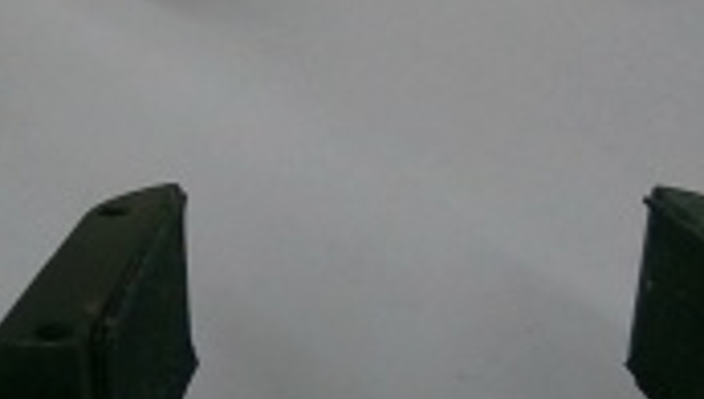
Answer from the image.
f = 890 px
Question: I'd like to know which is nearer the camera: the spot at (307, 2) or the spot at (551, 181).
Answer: the spot at (551, 181)

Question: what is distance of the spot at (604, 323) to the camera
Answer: 148 mm

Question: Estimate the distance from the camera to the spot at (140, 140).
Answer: 171 mm

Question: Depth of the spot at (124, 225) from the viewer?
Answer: 88 mm

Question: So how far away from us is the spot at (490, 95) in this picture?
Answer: 181 mm

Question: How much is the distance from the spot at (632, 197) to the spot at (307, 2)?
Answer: 82 mm

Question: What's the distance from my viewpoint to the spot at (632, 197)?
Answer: 166 mm

